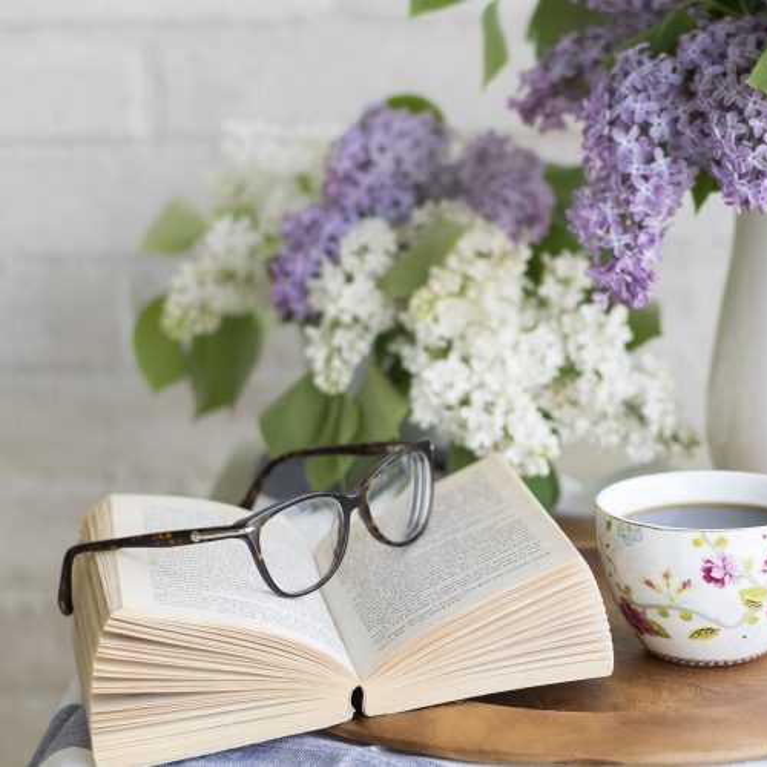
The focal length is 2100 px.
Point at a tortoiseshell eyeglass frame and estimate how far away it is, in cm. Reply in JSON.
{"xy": [276, 508], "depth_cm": 83.4}
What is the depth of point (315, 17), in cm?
139.2
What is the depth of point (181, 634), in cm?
78.1
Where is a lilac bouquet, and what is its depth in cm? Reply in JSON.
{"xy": [405, 299], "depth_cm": 106.7}
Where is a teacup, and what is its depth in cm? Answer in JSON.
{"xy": [720, 560], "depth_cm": 83.3}
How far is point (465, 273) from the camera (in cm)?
103.0
